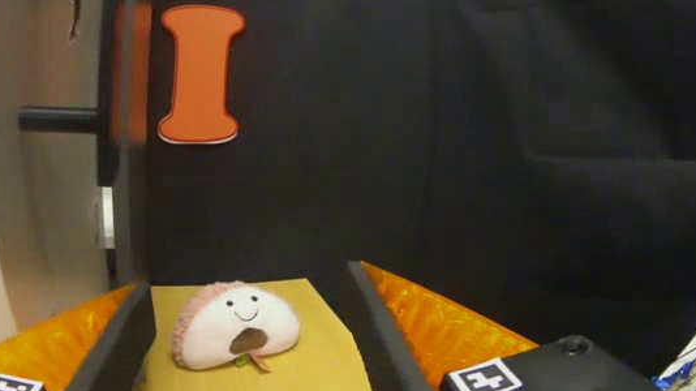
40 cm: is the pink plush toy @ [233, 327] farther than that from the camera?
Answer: yes
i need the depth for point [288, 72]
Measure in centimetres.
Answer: I'd estimate 89.5 cm.
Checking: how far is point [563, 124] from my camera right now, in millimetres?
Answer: It's roughly 860 mm from the lens.
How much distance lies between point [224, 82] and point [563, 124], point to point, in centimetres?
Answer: It comes to 77.7 cm.
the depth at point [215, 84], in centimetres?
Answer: About 81.7 cm from the camera.
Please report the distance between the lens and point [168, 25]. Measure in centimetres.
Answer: It's 73.0 cm away.
